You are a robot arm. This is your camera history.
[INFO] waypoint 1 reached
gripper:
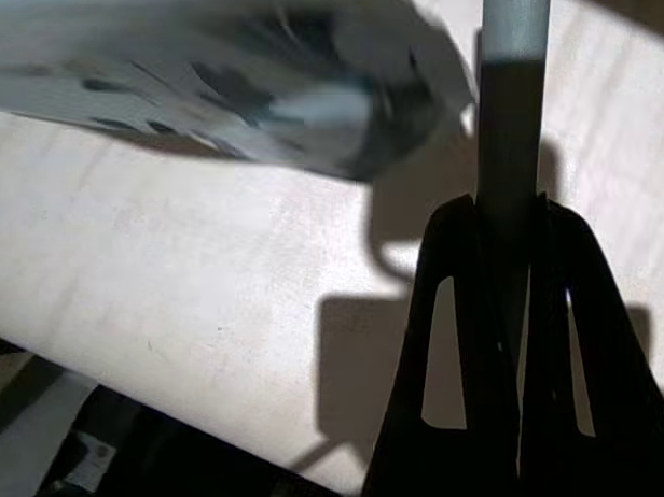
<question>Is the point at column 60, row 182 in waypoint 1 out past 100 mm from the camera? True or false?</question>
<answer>true</answer>
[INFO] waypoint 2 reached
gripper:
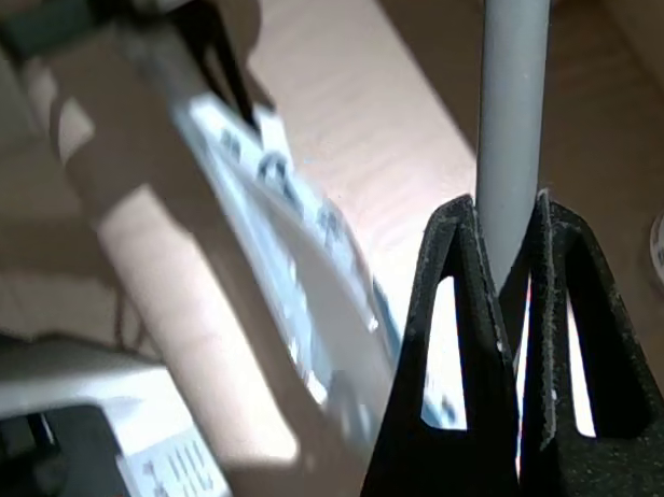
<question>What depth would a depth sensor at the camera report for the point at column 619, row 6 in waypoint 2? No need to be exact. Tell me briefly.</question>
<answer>Maybe 450 mm.</answer>
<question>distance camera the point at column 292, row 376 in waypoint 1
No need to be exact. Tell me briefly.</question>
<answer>Looks like 264 mm.</answer>
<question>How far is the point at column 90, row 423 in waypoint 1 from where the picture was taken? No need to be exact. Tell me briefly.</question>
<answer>I'd say 836 mm.</answer>
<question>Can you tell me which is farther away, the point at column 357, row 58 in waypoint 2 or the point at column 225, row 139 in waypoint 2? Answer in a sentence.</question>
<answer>I'd go with the point at column 357, row 58 in waypoint 2.</answer>
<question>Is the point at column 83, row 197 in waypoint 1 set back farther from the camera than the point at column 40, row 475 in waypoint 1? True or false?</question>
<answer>false</answer>
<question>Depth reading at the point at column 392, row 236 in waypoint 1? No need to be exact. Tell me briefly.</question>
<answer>It's 252 mm away.</answer>
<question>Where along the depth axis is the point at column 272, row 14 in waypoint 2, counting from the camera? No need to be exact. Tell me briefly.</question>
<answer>Depth: 441 mm.</answer>
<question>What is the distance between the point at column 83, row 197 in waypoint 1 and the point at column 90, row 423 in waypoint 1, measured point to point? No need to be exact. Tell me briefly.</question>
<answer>It comes to 631 mm.</answer>
